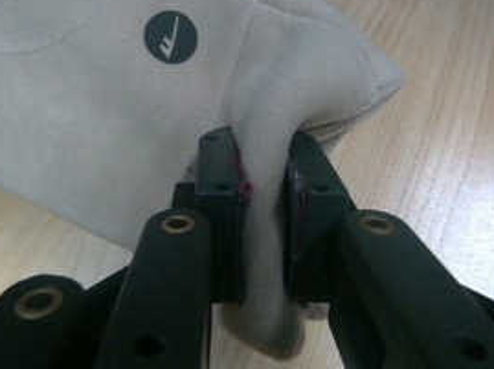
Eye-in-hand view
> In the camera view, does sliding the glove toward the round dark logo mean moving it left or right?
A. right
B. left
A
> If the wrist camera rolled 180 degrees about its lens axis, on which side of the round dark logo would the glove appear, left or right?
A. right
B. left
A
